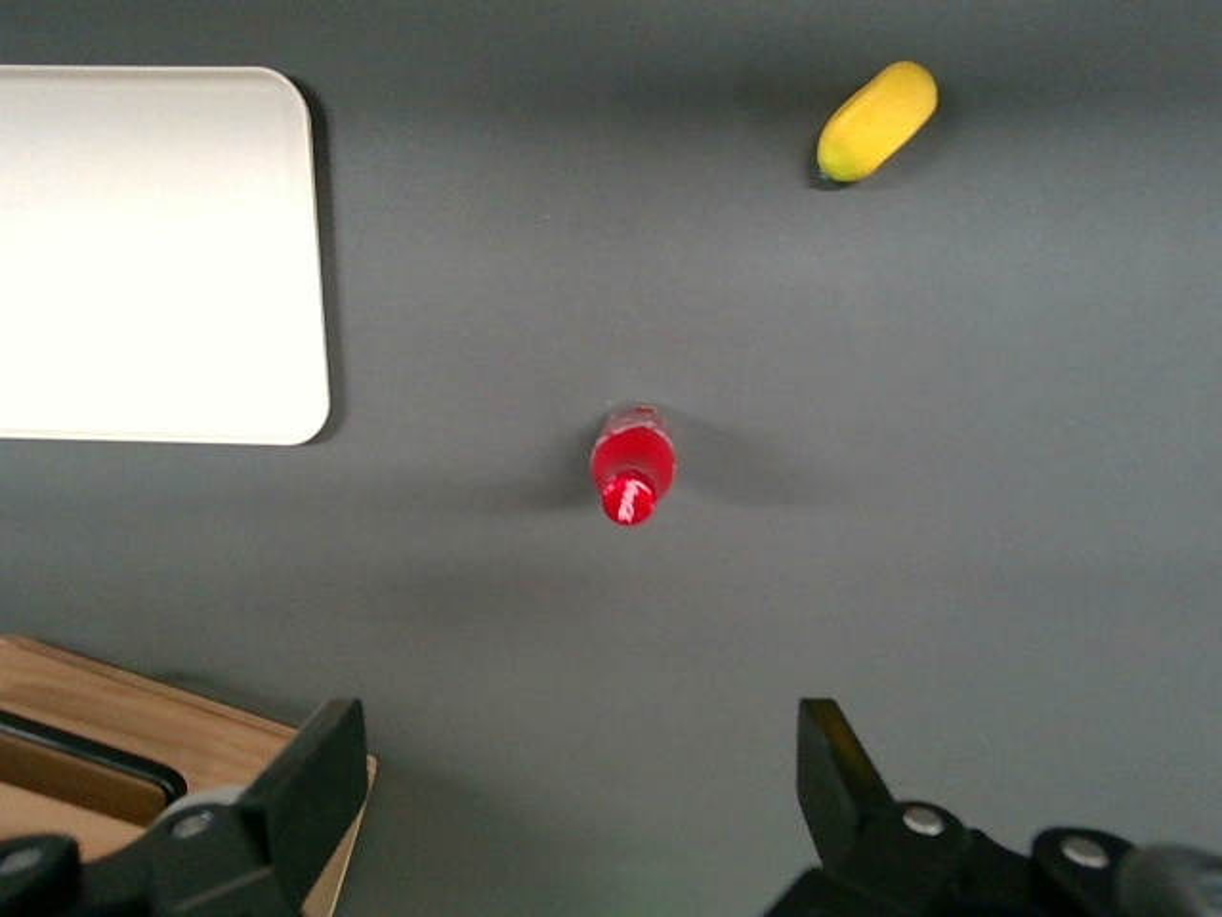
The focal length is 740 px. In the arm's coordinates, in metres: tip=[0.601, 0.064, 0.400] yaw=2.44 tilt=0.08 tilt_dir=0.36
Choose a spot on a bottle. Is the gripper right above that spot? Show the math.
Bottle: pixel (634, 449)
Going straight down, the gripper lands at: (621, 472)
Gap right in the picture ≈ 0.007 m
Gap up in the picture ≈ 0.004 m
Picture right, in the arm's axes = (cos(yaw), sin(yaw)) = (cos(2.44), sin(2.44)) = (-0.764, 0.645)
Picture up, in the arm's axes = (-sin(yaw), cos(yaw)) = (-0.645, -0.764)
Move = gap right · picture right + gap up · picture up = 0.007 · (-0.764, 0.645) + 0.004 · (-0.645, -0.764) = (-0.008, 0.001) m
Target = tip + move = (0.601, 0.064) + (-0.008, 0.001) = (0.593, 0.065) m
Distance to move = √((-0.008)² + 0.001²) = 0.008 m
Lined up (within 0.02 m)? 0.008 < 0.02, so yes
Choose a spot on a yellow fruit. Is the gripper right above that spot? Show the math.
Yellow fruit: pixel (888, 109)
Going straight down, the gripper lands at: (621, 472)
Gap right in the picture ≈ 0.166 m
Gap up in the picture ≈ 0.202 m
Picture right, in the arm's axes = (cos(yaw), sin(yaw)) = (cos(2.44), sin(2.44)) = (-0.764, 0.645)
Picture up, in the arm's axes = (-sin(yaw), cos(yaw)) = (-0.645, -0.764)
Move = gap right · picture right + gap up · picture up = 0.166 · (-0.764, 0.645) + 0.202 · (-0.645, -0.764) = (-0.257, -0.047) m
Target = tip + move = (0.601, 0.064) + (-0.257, -0.047) = (0.344, 0.017) m
Distance to move = √((-0.257)² + (-0.047)²) = 0.261 m
Lined up (within 0.02 m)? 0.261 ≥ 0.02, so no
